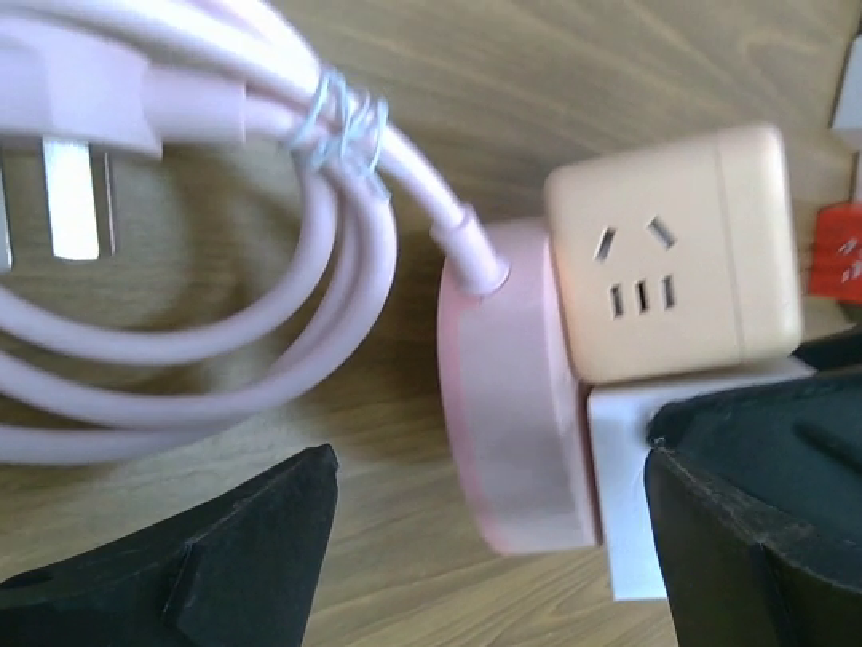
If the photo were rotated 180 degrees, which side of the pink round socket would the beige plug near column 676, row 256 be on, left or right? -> Left
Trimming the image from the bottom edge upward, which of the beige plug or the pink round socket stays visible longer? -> The beige plug
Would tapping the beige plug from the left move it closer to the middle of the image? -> No
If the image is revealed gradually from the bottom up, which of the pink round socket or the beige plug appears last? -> The beige plug
